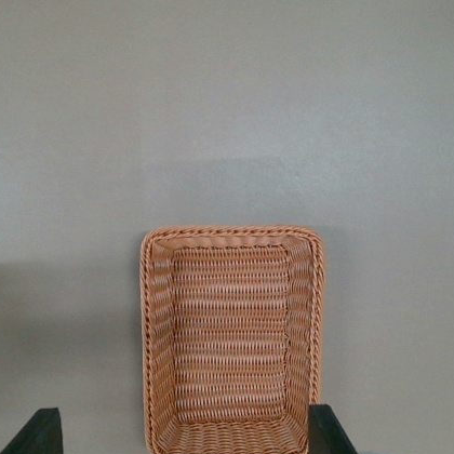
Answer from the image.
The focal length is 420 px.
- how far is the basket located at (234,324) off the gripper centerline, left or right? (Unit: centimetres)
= right: 4.5
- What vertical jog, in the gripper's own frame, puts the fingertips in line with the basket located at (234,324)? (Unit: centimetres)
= down: 8.4
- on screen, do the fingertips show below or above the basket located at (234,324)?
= below
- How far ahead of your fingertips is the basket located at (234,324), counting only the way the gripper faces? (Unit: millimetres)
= 439
